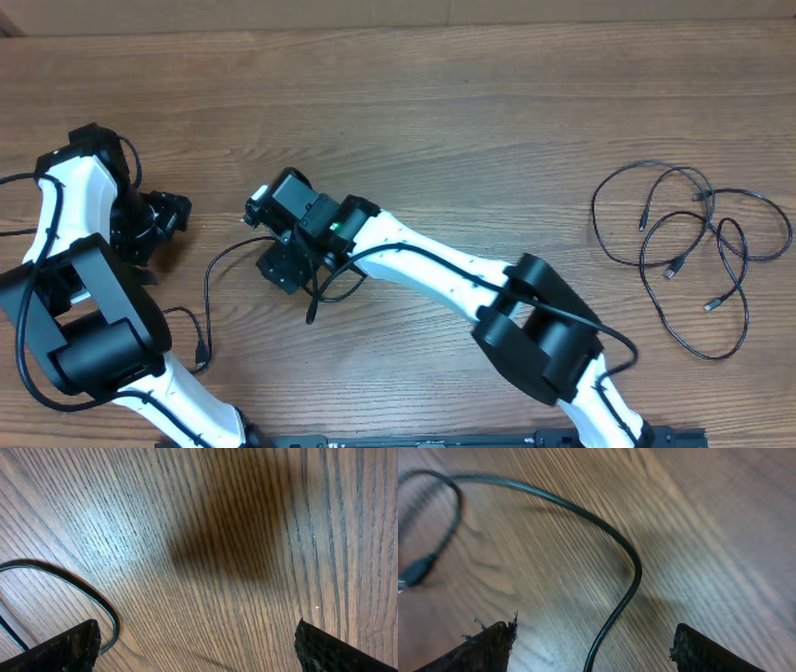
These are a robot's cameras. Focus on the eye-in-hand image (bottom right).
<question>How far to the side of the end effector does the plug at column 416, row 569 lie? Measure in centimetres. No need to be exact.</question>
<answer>left by 18 cm</answer>
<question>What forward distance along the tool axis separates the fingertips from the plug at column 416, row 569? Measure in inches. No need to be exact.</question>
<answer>4 in</answer>
